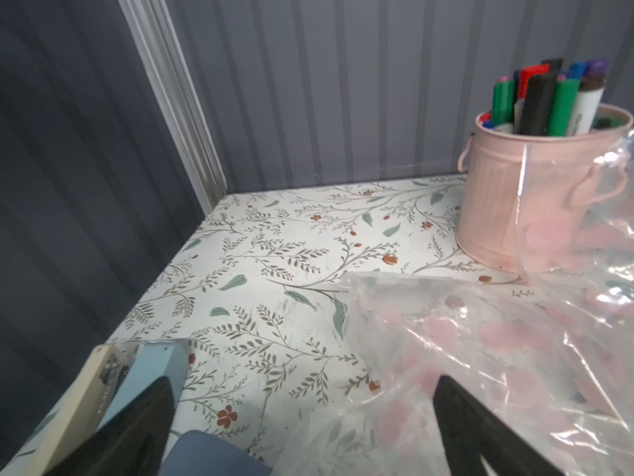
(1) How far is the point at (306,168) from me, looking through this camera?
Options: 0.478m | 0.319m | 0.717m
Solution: 0.478m
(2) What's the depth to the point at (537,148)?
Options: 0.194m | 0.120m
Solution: 0.194m
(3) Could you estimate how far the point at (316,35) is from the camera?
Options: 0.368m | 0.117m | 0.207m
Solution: 0.368m
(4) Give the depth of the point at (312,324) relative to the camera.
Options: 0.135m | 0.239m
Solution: 0.239m
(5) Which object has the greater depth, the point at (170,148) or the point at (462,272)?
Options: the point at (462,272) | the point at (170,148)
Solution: the point at (170,148)
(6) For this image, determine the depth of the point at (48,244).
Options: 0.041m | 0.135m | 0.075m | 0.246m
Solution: 0.246m
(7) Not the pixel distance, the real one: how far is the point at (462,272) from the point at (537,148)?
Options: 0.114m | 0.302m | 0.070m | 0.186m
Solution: 0.114m
